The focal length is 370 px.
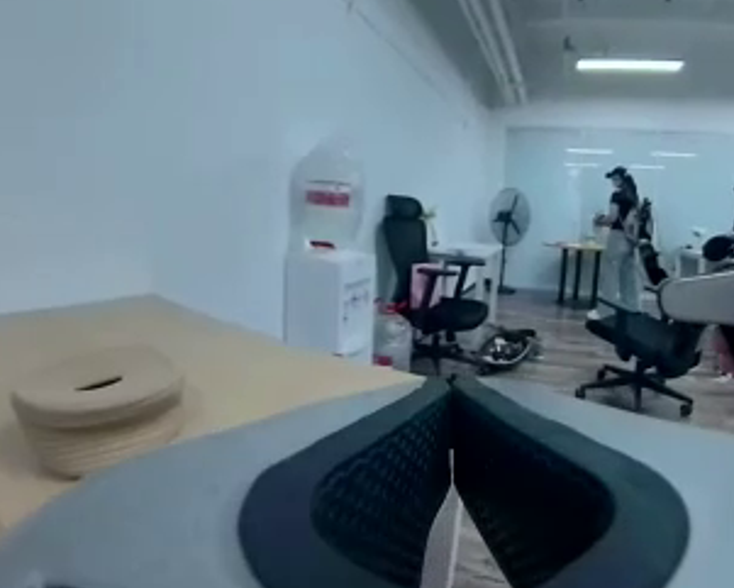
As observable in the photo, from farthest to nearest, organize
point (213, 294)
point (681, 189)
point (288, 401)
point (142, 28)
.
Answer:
point (681, 189)
point (213, 294)
point (142, 28)
point (288, 401)

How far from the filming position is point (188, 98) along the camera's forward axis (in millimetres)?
1051

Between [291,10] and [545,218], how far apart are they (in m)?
4.272

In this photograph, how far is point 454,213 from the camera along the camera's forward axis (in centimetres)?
375.8

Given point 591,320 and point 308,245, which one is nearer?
point 308,245

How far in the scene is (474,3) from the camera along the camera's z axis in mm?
2172

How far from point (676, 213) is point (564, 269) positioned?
1.741 metres

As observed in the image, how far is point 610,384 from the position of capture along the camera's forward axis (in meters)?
1.936

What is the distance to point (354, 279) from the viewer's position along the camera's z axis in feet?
5.315

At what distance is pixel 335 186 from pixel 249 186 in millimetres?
349

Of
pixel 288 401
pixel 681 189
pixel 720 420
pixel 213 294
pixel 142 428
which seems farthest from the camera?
pixel 681 189

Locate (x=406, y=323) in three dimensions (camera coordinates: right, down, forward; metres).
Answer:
(0.218, 0.171, 2.135)

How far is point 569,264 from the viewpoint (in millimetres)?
4321

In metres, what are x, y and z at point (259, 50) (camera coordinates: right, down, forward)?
(-0.455, -0.909, 1.221)

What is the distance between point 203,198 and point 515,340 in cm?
226.0

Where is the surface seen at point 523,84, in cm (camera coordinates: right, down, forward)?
(188.3, -253.8, 373.3)

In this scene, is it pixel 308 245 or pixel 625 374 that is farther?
pixel 625 374

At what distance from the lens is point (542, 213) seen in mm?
4535

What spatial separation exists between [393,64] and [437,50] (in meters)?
1.006

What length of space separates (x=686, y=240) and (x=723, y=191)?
843 millimetres

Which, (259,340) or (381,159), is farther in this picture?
(381,159)

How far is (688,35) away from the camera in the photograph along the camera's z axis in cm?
271.5

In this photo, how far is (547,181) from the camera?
4429mm
